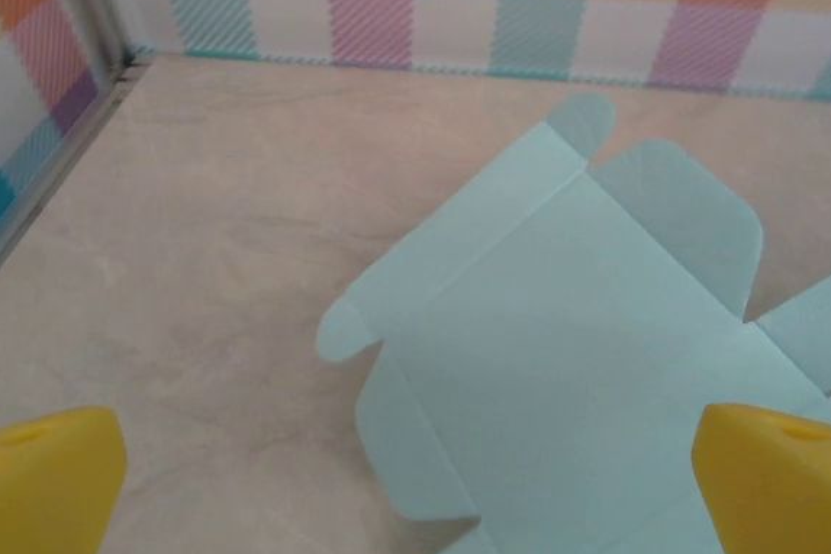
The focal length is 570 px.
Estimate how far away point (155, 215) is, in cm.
46.1
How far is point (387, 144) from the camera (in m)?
0.526
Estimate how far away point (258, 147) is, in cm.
52.1
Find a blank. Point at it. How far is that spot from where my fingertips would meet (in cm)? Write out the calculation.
Where the fingertips would meet: at (408, 436), depth ≈ 9.3 cm
Blank: at (586, 335), depth ≈ 25.2 cm
Ahead = object depth − fingertip depth = 25.2 − 9.3 = 15.9 cm
Right of the fingertips ≈ 8.0 cm
Down from the fingertips ≈ 1.6 cm
Total distance = √(ahead² + right² + down²) = √(15.9² + 8.0² + 1.6²) = 17.9 cm
